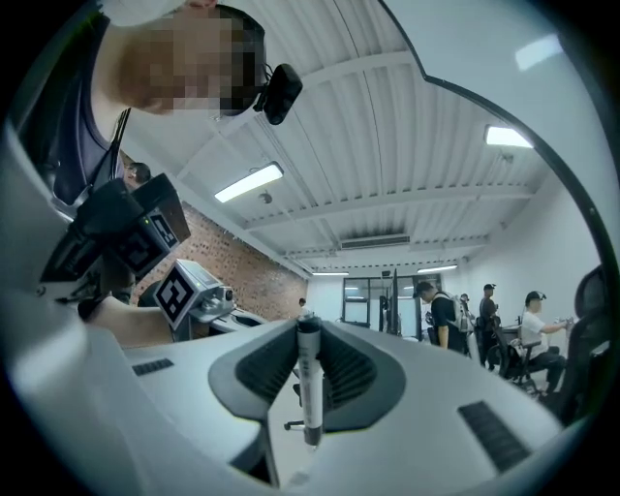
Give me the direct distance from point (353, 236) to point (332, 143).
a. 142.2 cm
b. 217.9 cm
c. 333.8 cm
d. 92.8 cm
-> b
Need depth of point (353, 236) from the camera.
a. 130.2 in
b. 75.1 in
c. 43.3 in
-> a
